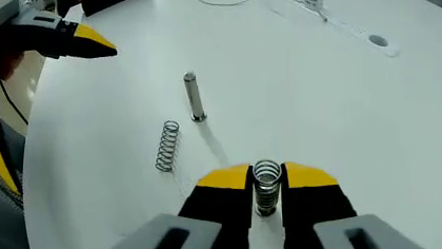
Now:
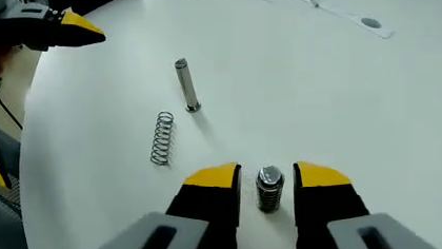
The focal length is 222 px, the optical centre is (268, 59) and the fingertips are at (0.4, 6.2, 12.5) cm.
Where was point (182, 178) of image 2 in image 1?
[194, 180]
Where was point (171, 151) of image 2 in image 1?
[175, 158]
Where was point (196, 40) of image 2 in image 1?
[205, 50]
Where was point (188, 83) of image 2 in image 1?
[196, 95]
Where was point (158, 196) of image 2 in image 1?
[162, 200]
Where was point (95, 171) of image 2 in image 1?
[100, 173]
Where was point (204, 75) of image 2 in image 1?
[211, 86]
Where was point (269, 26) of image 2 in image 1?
[278, 40]
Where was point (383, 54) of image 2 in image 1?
[388, 72]
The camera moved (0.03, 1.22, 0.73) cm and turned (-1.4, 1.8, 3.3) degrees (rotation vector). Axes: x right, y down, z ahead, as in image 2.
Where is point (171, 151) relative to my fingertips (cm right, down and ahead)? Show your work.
Same point in image 1: (175, 158)
Lens distortion: too large to triangulate
Estimated depth ≈ 17.3 cm
Right of the camera ≈ -8.7 cm
Down from the camera ≈ 8.2 cm
Offset = (right, down, depth) - fingertips = (-8.7, 8.2, 17.3) - (0.4, 6.2, 12.5) = (-9.1, 2.0, 4.8) cm
Between the fingers? no
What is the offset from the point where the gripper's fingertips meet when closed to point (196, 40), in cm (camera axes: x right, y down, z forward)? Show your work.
Same point in image 1: (205, 50)
Lens distortion: small
Corrected for the turn = (205, 50) rotated by (1.4, -1.8, -3.3) degrees = (197, 48)
Shift in y = 48 - 40 = 8 px, too small to triangulate
Estimated depth ≈ 32.2 cm
Right of the camera ≈ -10.9 cm
Down from the camera ≈ -2.9 cm
Offset = (right, down, depth) - fingertips = (-10.9, -2.9, 32.2) - (0.4, 6.2, 12.5) = (-11.3, -9.1, 19.7) cm
Between the fingers? no
